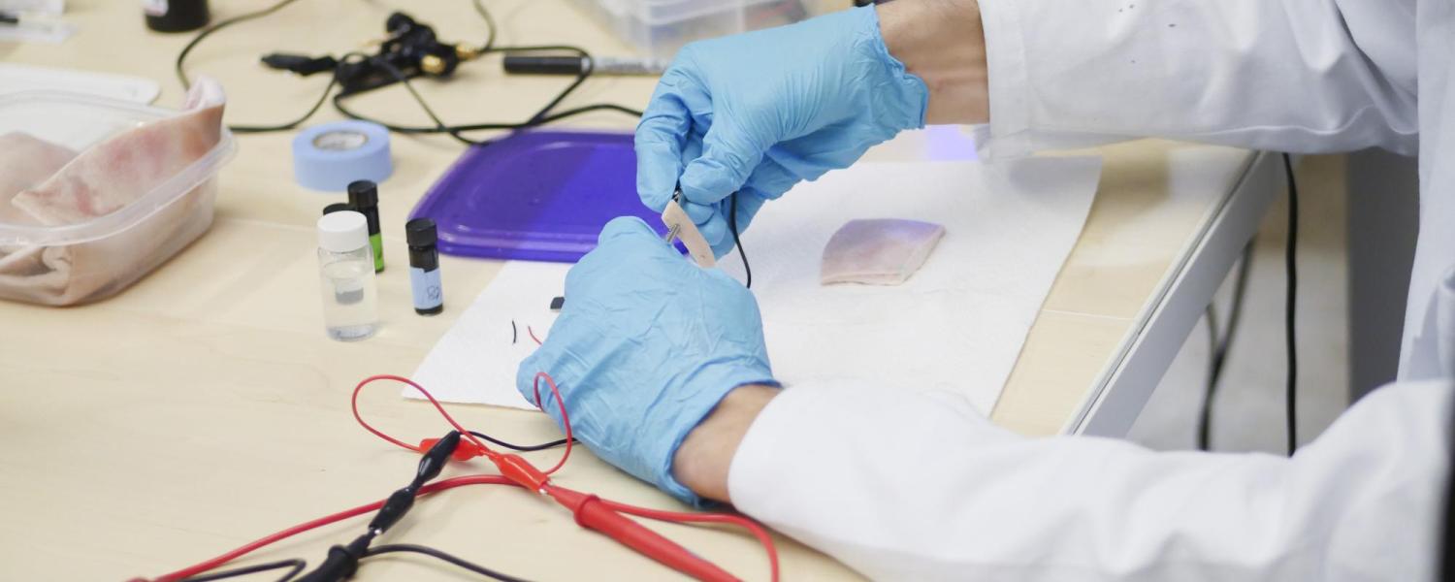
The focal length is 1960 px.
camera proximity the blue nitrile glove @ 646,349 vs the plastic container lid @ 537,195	blue nitrile glove
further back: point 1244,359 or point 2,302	point 1244,359
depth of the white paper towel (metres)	1.006
